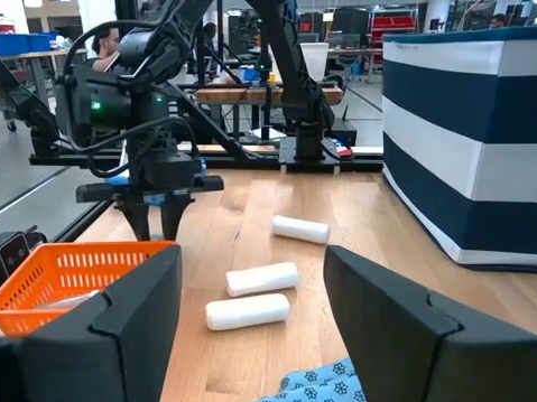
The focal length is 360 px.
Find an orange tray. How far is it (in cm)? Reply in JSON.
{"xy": [64, 270], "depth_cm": 38.8}
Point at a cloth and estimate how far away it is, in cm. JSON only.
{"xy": [329, 384], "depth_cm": 24.8}
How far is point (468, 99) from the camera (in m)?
0.365
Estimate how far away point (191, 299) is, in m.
0.388
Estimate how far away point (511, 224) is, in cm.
39.1
